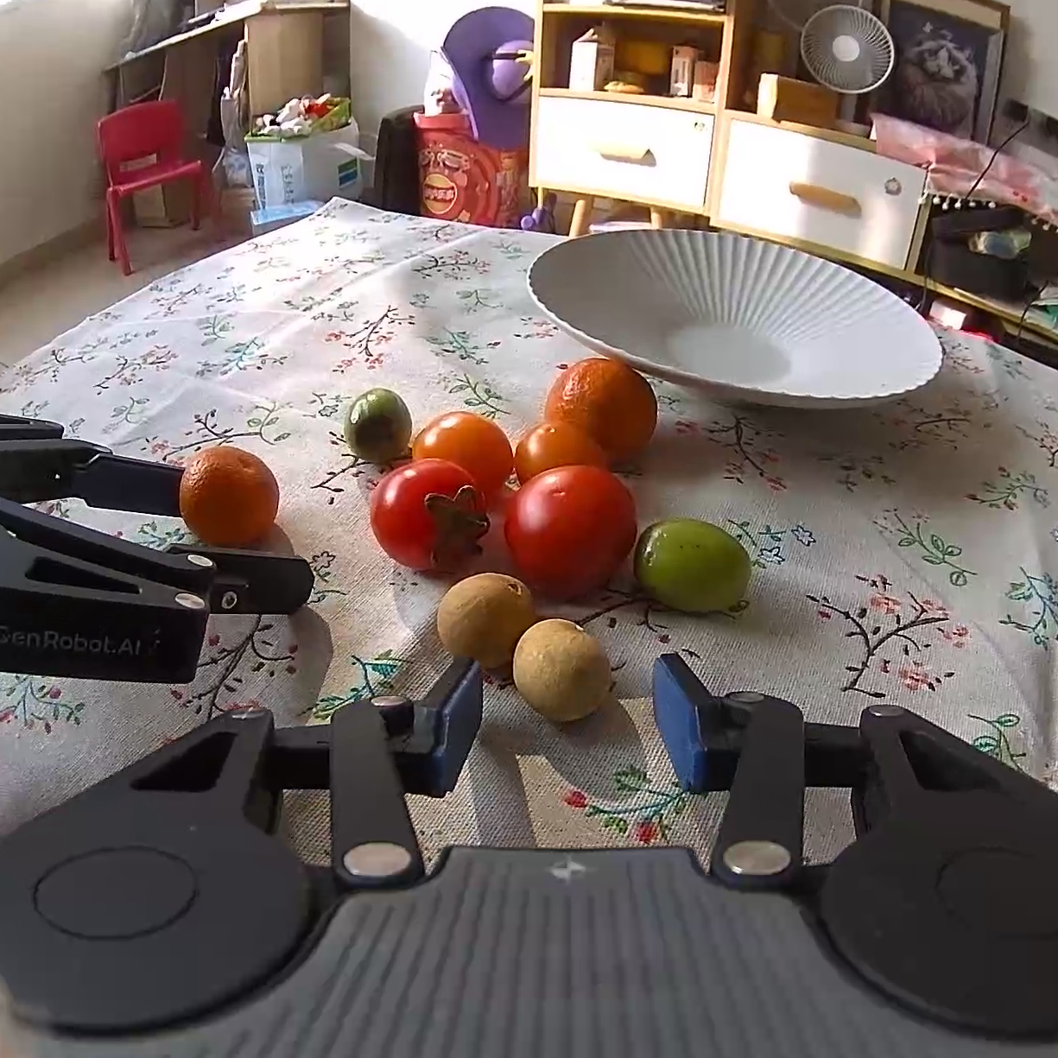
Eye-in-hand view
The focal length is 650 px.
Edge to edge, the small brown longan spans 2.6 centimeters.
The small brown longan lies at roughly 14.9 centimeters from the camera.
